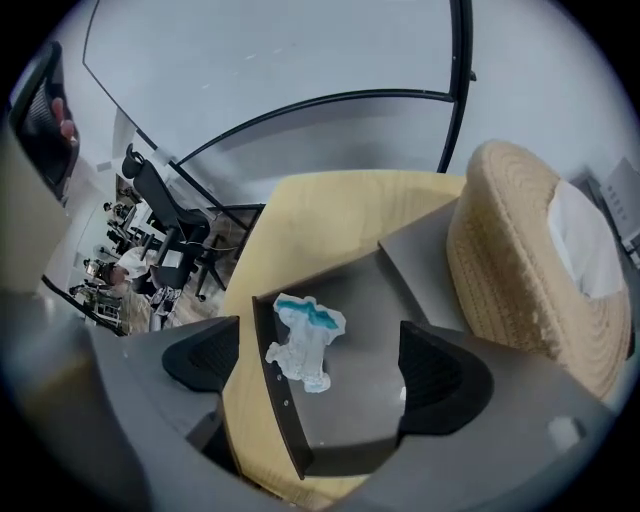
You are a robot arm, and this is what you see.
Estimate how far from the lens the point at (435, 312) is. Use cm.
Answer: 11.1
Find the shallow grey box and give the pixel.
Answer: (372, 301)
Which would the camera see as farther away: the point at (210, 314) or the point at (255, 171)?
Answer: point at (210, 314)
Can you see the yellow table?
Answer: yes
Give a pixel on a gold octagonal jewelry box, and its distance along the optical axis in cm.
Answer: not in frame
